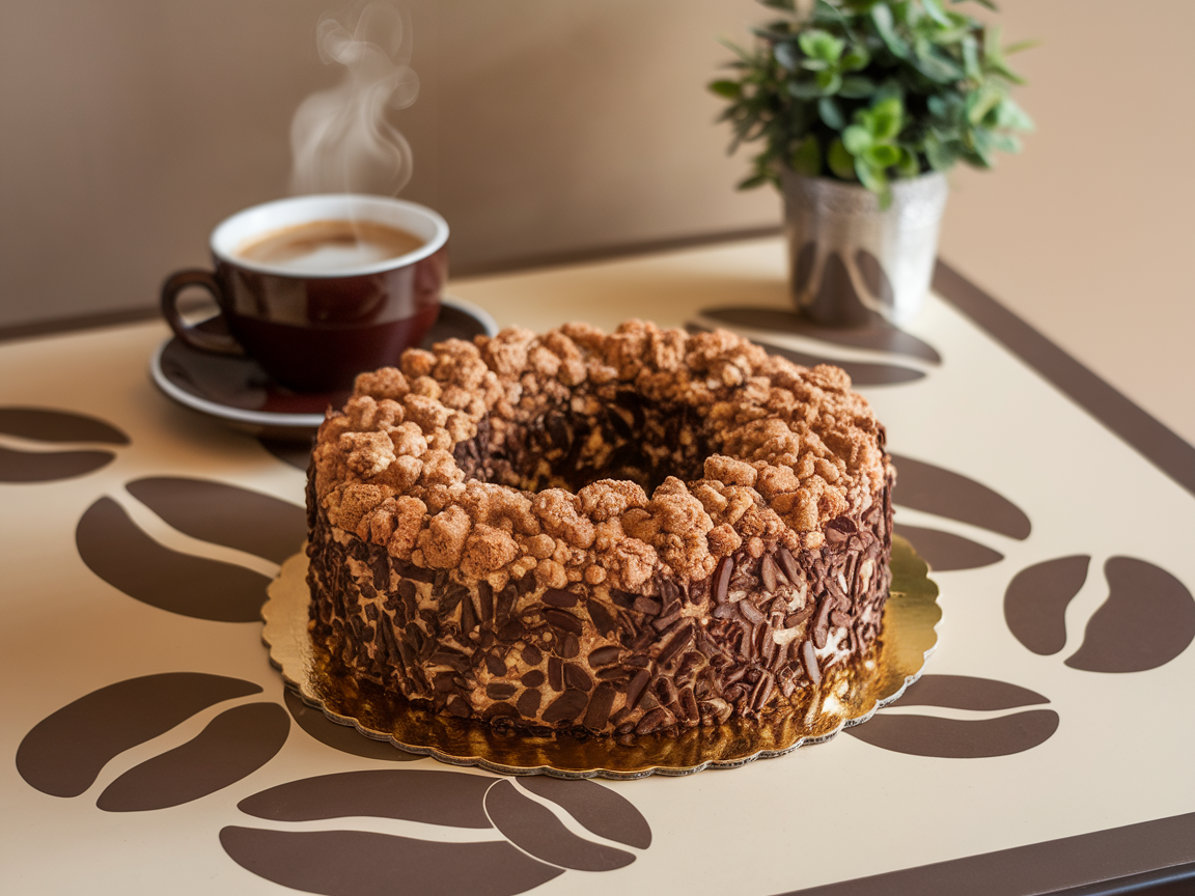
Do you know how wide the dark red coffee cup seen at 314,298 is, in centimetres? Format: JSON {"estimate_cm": 8.6}
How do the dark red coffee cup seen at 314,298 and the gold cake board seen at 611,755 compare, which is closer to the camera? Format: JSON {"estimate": "gold cake board"}
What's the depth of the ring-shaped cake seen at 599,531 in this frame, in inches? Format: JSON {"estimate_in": 23.5}
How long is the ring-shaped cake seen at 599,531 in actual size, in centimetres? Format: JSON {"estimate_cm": 19.9}
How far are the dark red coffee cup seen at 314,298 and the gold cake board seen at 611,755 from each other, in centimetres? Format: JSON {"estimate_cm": 27.0}
